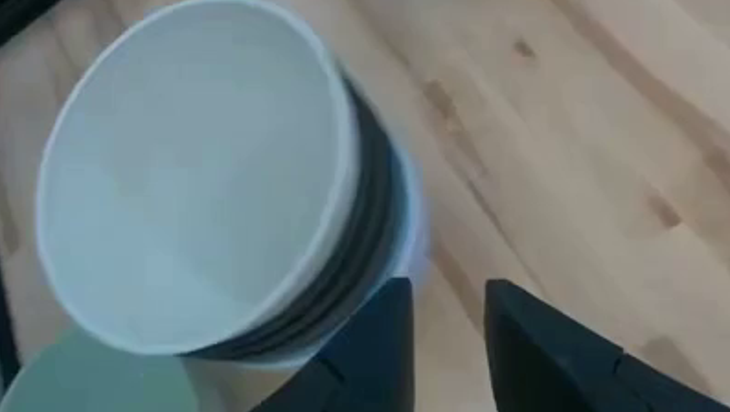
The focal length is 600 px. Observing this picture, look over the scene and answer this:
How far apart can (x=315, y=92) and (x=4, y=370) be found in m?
0.38

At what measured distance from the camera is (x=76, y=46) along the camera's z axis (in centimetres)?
58.5

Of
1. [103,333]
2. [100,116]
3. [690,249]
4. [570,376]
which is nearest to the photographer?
[570,376]

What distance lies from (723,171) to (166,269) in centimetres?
30.0

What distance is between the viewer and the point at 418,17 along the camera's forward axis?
440mm

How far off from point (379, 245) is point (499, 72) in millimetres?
194

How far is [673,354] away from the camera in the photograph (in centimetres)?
30.4

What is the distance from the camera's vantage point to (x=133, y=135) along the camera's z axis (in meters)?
0.28

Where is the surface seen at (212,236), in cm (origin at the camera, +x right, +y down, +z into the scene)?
(-7.4, 1.5, 29.7)

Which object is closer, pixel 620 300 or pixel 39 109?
pixel 620 300

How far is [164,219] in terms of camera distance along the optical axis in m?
0.29

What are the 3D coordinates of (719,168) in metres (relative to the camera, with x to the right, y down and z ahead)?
(0.201, -0.021, 0.324)

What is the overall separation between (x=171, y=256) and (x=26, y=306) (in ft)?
0.92

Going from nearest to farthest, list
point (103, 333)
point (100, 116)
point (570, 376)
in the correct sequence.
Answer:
point (570, 376) → point (103, 333) → point (100, 116)

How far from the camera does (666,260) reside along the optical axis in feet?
1.05

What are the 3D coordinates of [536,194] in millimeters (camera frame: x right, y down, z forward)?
(106, -7, 362)

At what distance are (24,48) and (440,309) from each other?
20.15 inches

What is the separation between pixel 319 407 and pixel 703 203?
32.6 centimetres

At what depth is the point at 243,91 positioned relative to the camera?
283mm

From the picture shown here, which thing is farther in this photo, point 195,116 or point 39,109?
point 39,109

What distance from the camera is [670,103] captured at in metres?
0.35

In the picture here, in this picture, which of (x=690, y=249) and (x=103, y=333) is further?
(x=690, y=249)

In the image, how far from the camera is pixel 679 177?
13.05 inches
